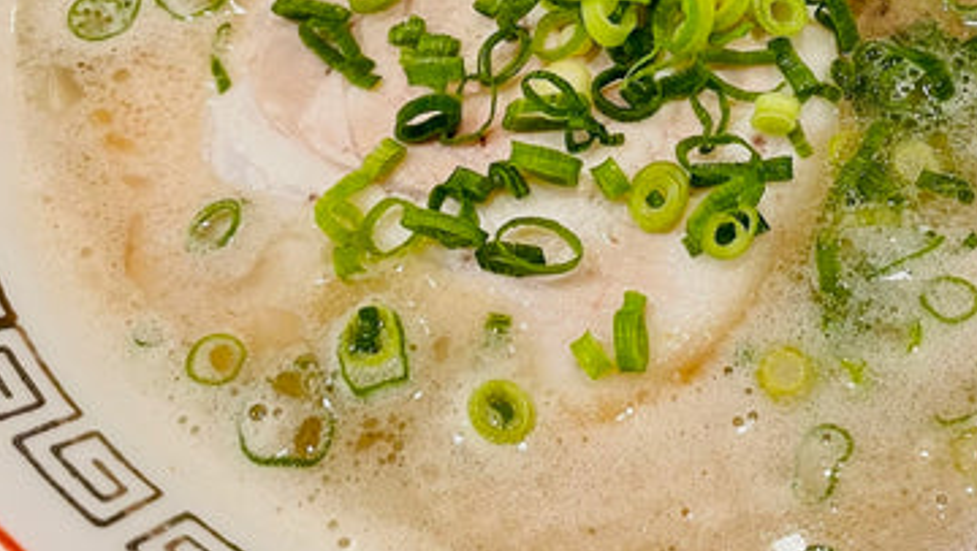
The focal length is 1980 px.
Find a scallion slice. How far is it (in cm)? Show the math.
Pixel: (373, 351)
Opposite edges: (367, 394), (375, 302)
Size in pixels = sqrt((375 - 367)^2 + (394 - 302)^2) = 92 px
Real size ≈ 1.2 cm
Distance = focal length * real size / size in pixels = 1980 * 1.2 / 92 = 25.8 cm
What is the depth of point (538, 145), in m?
0.271
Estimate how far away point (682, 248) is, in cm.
26.6
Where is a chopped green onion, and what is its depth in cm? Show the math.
Pixel: (530, 248)
Opposite edges: (479, 251), (582, 245)
Size in pixels = sqrt((582 - 479)^2 + (251 - 245)^2) = 103 px
Real size ≈ 1.4 cm
Distance = focal length * real size / size in pixels = 1980 * 1.4 / 103 = 26.9 cm
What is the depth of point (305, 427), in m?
0.257
